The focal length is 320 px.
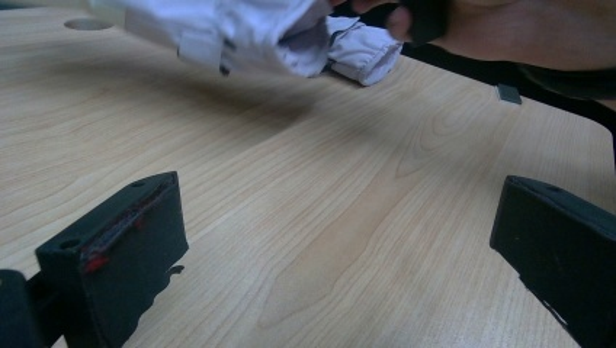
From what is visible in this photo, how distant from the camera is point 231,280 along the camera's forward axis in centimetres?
13.7

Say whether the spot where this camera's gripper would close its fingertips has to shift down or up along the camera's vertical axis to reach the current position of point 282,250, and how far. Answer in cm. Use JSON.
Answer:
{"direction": "down", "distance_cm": 3.5}

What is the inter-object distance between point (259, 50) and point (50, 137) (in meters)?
0.143

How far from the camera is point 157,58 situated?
1.020 ft

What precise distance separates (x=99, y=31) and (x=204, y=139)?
0.831 ft

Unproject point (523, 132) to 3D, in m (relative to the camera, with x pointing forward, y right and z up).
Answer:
(0.282, 0.194, 0.038)

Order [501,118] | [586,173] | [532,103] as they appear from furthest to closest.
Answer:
[532,103] → [501,118] → [586,173]

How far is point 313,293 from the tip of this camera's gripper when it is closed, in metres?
0.056

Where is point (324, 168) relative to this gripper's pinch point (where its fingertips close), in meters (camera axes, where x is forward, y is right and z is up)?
(0.095, 0.001, 0.005)

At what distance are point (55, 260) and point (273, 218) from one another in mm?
116

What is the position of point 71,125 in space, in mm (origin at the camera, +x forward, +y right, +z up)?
(209, -158, 33)

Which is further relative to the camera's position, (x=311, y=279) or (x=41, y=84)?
(x=41, y=84)

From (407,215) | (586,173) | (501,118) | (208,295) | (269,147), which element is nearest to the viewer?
(208,295)

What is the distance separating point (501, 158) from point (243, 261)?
0.699ft

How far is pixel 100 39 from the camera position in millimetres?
332

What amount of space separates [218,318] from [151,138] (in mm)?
136

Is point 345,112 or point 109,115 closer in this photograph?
point 109,115

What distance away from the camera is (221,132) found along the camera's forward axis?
8.85 inches

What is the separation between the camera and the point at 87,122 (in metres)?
0.214

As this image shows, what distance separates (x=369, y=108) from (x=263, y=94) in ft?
0.314

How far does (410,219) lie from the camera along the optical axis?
180 mm

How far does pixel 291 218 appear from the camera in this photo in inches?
6.69

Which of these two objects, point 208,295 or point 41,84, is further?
point 41,84

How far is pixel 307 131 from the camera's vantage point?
241mm

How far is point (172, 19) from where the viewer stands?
0.204 m

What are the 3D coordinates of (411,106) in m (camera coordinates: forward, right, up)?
(0.296, 0.098, 0.064)

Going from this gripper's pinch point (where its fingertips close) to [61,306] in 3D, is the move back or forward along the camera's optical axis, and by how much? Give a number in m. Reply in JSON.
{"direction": "back", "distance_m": 0.053}
